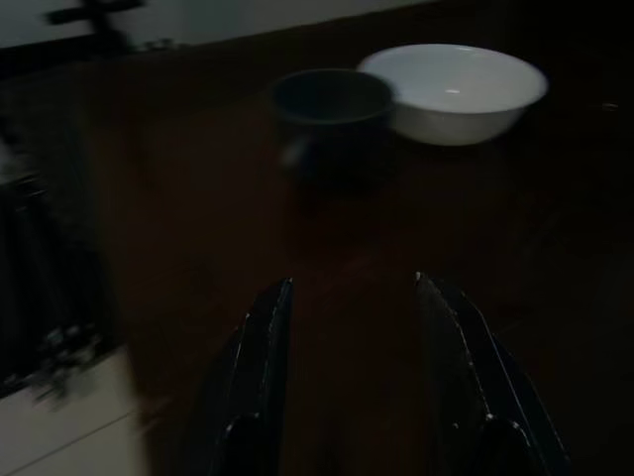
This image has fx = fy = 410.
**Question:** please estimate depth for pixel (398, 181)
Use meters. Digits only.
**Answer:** 0.306

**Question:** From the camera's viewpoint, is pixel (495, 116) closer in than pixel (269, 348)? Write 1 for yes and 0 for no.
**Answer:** 0

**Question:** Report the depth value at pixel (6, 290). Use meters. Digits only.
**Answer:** 0.901

